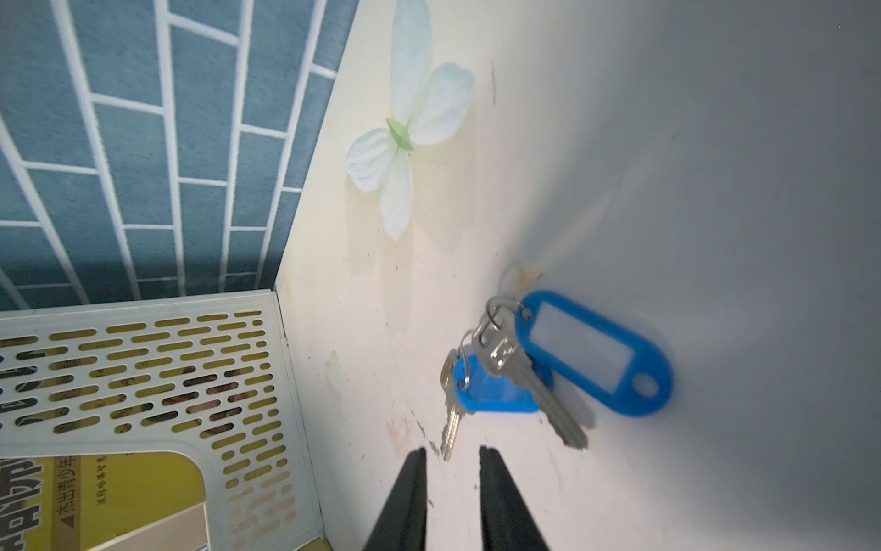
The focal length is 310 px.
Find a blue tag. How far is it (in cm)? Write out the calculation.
Position in the image: (616, 366)
Endpoints: (577, 385), (610, 321)
Apparent size = sqrt((610 - 577)**2 + (385 - 321)**2) = 72 px
True size ~ 2.2 cm
Distance from the camera = focal length * true size / apparent size = 310 * 2.2 / 72 = 9.5 cm
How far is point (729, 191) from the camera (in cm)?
7.2
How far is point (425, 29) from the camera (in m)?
0.15
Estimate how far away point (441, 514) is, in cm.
16.4
